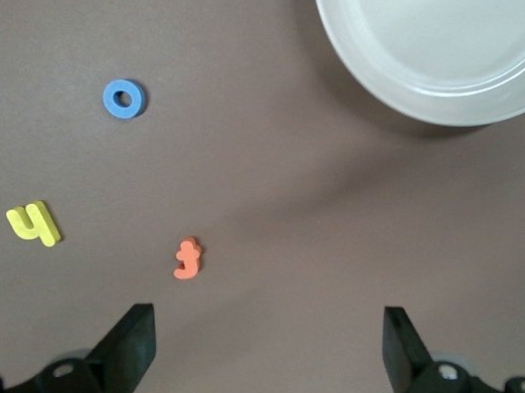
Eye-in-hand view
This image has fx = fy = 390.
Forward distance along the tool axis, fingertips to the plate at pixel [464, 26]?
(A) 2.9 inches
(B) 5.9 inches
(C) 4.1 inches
(C) 4.1 inches
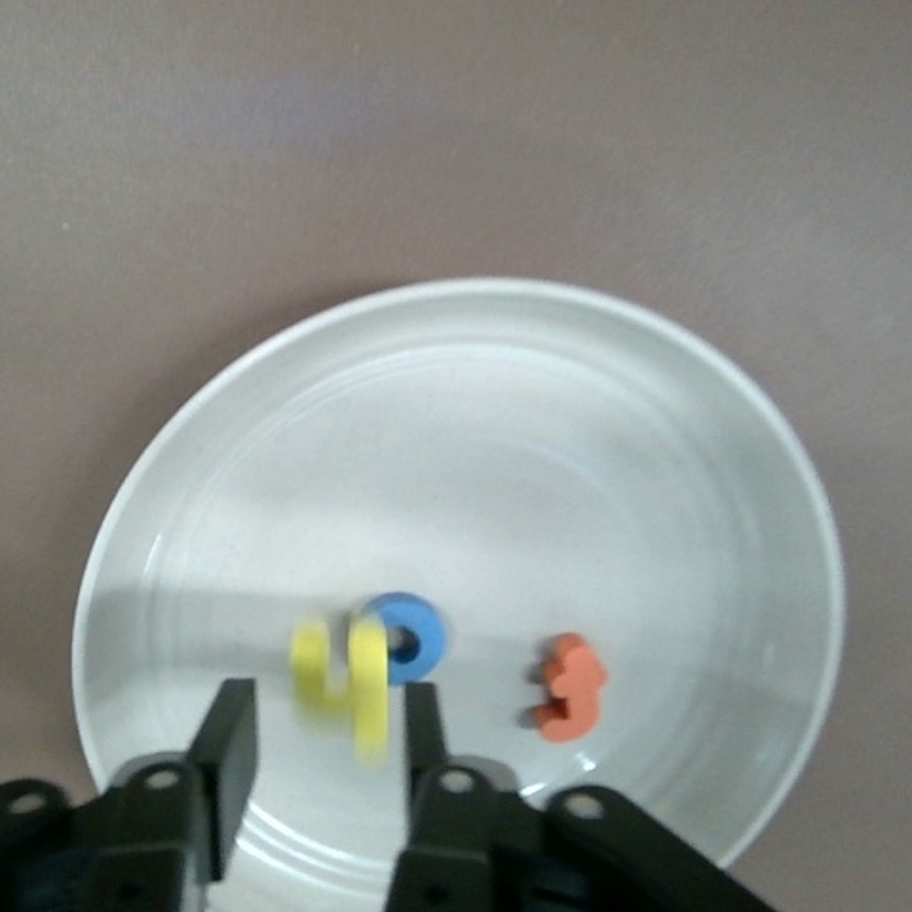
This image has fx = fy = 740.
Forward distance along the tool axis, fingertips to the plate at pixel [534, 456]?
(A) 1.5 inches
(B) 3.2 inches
(A) 1.5 inches
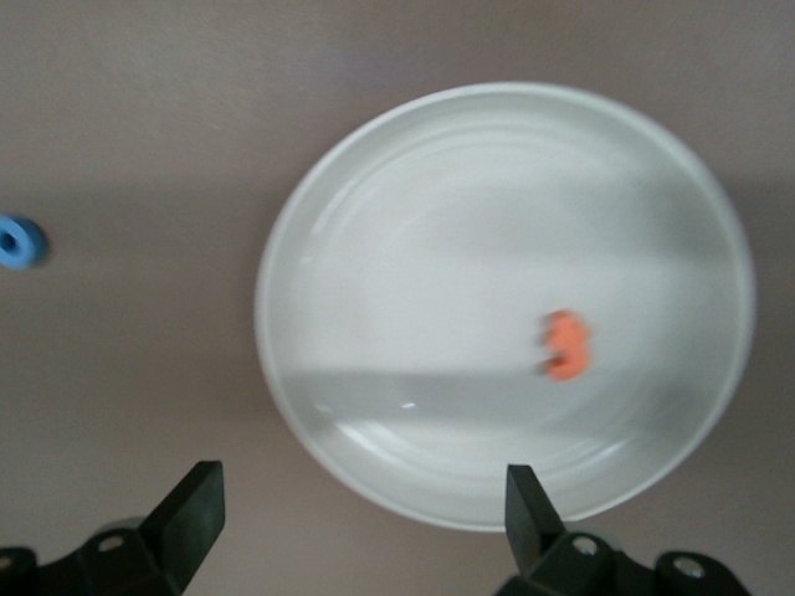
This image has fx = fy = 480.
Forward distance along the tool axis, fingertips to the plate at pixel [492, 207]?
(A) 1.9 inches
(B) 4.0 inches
(A) 1.9 inches
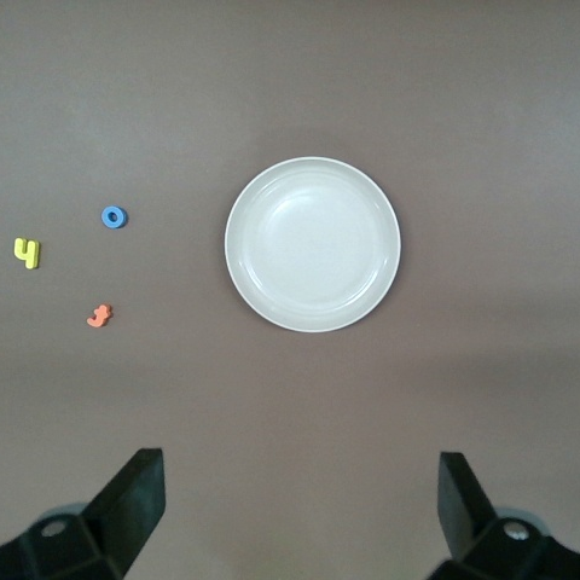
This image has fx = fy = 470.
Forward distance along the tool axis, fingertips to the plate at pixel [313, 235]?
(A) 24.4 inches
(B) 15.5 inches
(B) 15.5 inches
